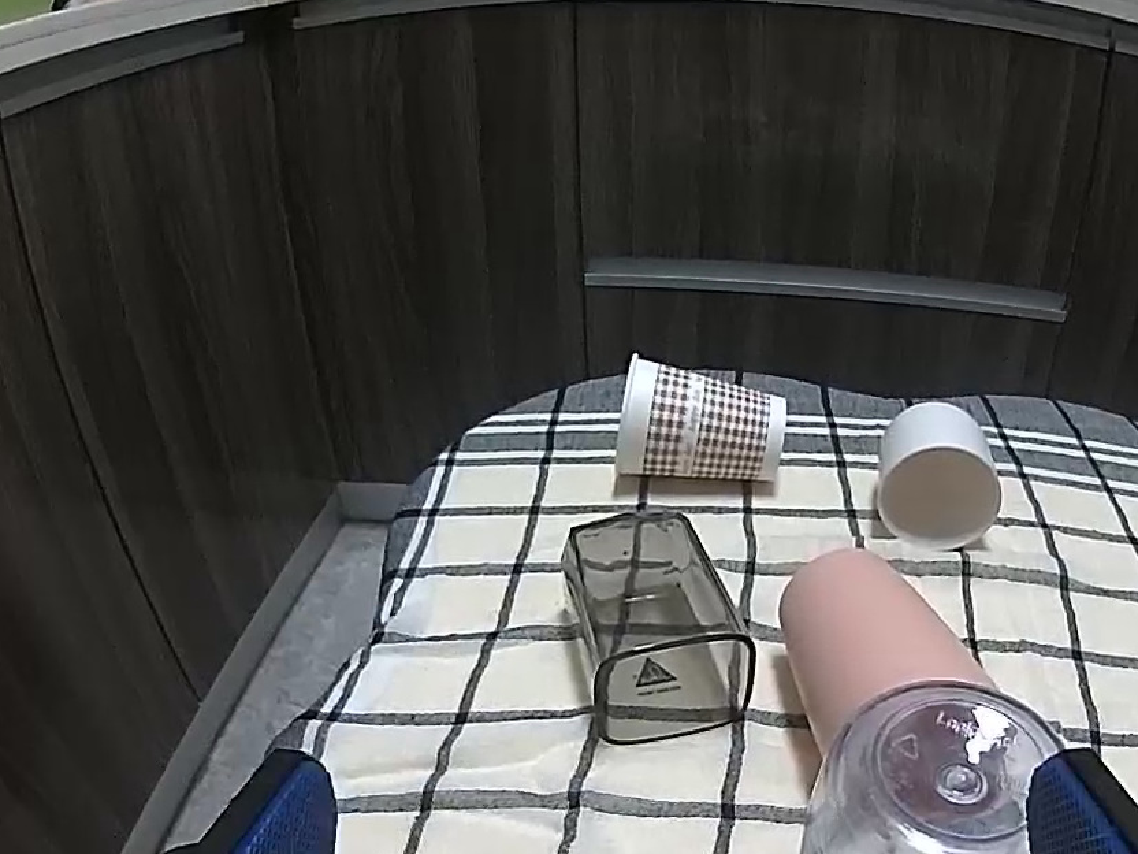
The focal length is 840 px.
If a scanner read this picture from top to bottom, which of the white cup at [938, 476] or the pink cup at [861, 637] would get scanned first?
The white cup.
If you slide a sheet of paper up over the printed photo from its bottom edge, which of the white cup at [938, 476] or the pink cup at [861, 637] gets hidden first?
The pink cup.
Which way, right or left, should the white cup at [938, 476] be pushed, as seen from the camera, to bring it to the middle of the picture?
Left.
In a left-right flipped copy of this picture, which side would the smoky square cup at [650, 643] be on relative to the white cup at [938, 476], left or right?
Right.
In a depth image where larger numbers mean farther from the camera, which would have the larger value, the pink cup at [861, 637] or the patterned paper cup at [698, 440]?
The patterned paper cup.
